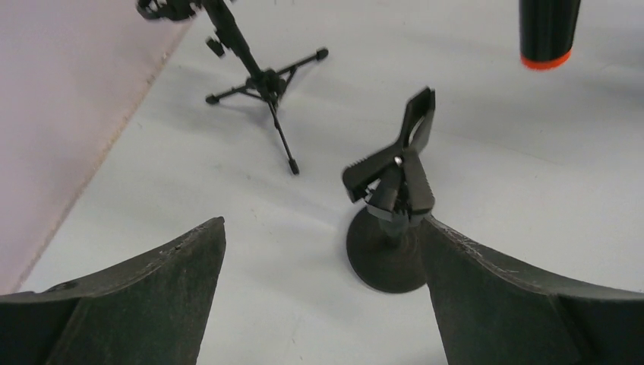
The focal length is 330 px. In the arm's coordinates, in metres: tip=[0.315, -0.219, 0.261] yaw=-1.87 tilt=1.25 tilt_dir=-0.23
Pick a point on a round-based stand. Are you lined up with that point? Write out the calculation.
Round-based stand: pixel (385, 260)
Going straight down, the gripper lands at: (368, 275)
Gap right in the picture ≈ 0.020 m
Gap up in the picture ≈ 0.016 m
Picture right, in the arm's axes = (cos(yaw), sin(yaw)) = (cos(-1.87), sin(-1.87)) = (-0.295, -0.956)
Picture up, in the arm's axes = (-sin(yaw), cos(yaw)) = (0.956, -0.295)
Move = gap right × picture right + gap up × picture up = 0.020 × (-0.295, -0.956) + 0.016 × (0.956, -0.295) = (0.009, -0.024) m
New position = tip + move = (0.315, -0.219) + (0.009, -0.024) = (0.324, -0.243) m
Distance to move = √(0.009² + (-0.024)²) = 0.026 m
Lined up (within 0.02 m)? 0.026 ≥ 0.02, so no
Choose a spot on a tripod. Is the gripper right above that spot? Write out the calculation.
Tripod: pixel (264, 81)
Going straight down, the gripper lands at: (368, 275)
Gap right in the picture ≈ -0.112 m
Gap up in the picture ≈ 0.233 m
Picture right, in the arm's axes = (cos(yaw), sin(yaw)) = (cos(-1.87), sin(-1.87)) = (-0.295, -0.956)
Picture up, in the arm's axes = (-sin(yaw), cos(yaw)) = (0.956, -0.295)
Move = gap right × picture right + gap up × picture up = -0.112 × (-0.295, -0.956) + 0.233 × (0.956, -0.295) = (0.256, 0.038) m
New position = tip + move = (0.315, -0.219) + (0.256, 0.038) = (0.571, -0.181) m
Distance to move = √(0.256² + 0.038²) = 0.259 m
Lined up (within 0.02 m)? 0.259 ≥ 0.02, so no
